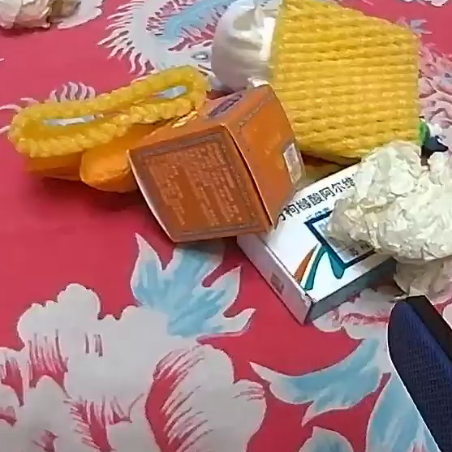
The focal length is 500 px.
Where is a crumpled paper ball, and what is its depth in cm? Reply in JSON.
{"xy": [411, 207], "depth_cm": 16.5}
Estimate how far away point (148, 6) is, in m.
0.38
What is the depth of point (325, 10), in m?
0.24
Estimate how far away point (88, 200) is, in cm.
23.1
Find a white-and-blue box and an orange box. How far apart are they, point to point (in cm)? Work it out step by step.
White-and-blue box: at (317, 262), depth ~ 18.7 cm
Orange box: at (216, 165), depth ~ 17.8 cm
Difference in the image plane ~ 5.6 cm
Depth difference = 18.7 - 17.8 = 0.9 cm
Straight-line distance = sqrt(difference in the image plane**2 + depth difference**2) = sqrt(5.6**2 + 0.9**2) = 5.7 cm
